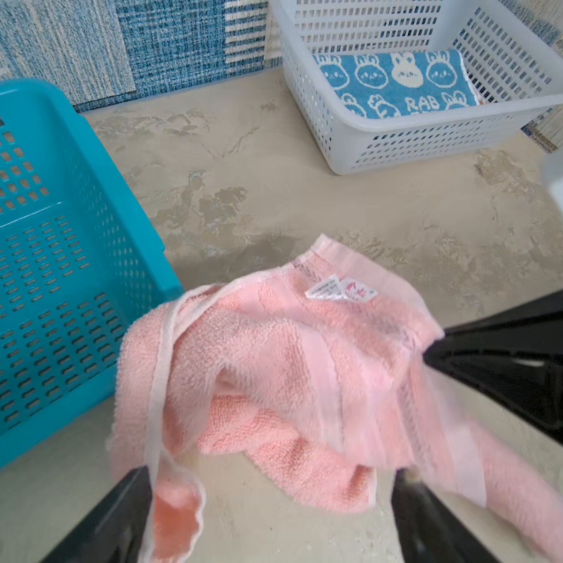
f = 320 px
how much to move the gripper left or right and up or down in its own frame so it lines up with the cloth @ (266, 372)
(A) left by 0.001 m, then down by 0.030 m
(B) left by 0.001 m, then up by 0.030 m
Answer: A
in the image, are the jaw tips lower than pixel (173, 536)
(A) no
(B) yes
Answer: A
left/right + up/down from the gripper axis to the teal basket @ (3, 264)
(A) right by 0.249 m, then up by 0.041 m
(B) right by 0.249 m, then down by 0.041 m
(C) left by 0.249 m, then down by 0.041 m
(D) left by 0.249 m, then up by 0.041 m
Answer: C
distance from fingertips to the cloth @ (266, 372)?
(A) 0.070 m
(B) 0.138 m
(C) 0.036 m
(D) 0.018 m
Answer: A
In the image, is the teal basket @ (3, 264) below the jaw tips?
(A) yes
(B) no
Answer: B
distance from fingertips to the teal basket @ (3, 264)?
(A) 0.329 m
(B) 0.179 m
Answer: A
